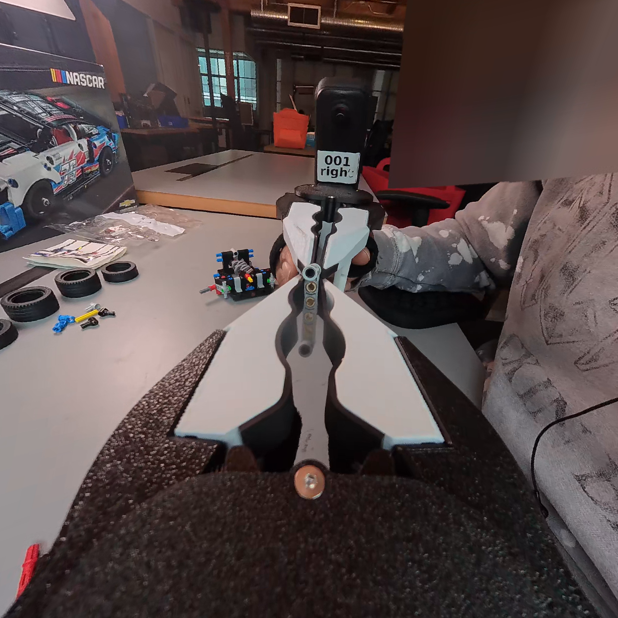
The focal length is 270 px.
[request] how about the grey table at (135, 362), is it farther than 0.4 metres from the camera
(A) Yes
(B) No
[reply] B
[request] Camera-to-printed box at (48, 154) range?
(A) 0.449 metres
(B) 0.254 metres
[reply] A
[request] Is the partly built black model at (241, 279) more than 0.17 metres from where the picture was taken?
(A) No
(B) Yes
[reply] B
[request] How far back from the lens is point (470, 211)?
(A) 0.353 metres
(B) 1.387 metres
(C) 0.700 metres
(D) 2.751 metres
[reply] A
